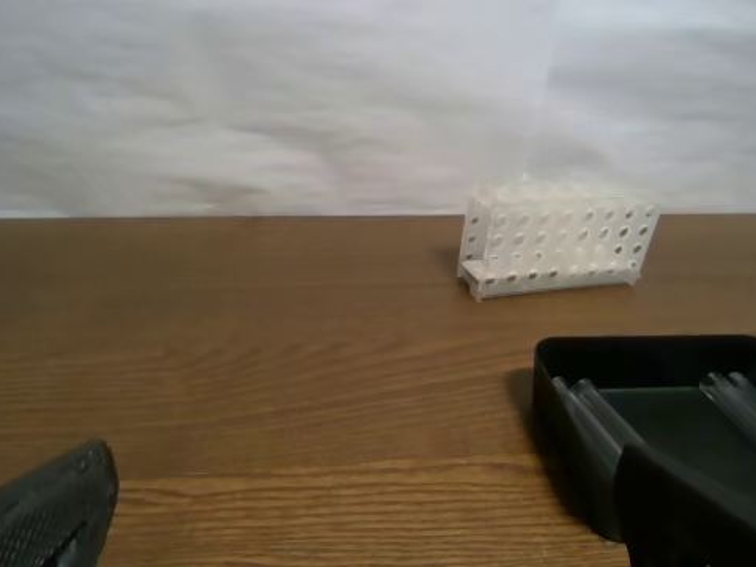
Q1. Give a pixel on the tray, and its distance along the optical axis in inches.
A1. (559, 424), 12.2 inches

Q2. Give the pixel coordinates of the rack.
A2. (558, 238)

